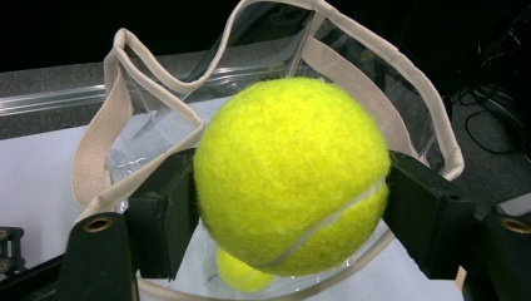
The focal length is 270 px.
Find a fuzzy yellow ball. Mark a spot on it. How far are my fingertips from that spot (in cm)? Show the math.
Where the fingertips would meet: at (286, 166), depth ≈ 11.2 cm
Fuzzy yellow ball: at (291, 179), depth ≈ 7.0 cm
Ahead = object depth - fingertip depth = 7.0 - 11.2 = -4.2 cm
Right of the fingertips ≈ -0.2 cm
Down from the fingertips ≈ 0.1 cm
Distance = √(ahead² + right² + down²) = √((-4.2)² + (-0.2)² + 0.1²) = 4.2 cm
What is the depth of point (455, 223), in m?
0.068
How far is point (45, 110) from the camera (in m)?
1.117
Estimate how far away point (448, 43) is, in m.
1.328
